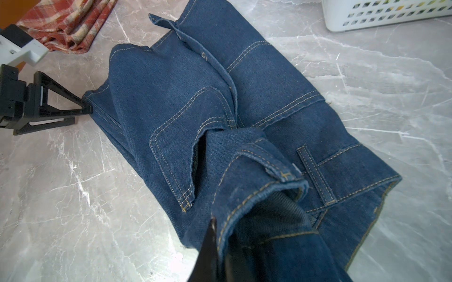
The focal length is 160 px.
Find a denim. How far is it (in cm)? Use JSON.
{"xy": [203, 88], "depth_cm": 24.3}
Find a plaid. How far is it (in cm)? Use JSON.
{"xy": [65, 24], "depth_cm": 40.8}
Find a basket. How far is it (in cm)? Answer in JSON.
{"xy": [349, 15], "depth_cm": 21.4}
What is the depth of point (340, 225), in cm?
16.2
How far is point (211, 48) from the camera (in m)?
0.285
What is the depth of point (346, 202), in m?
0.164
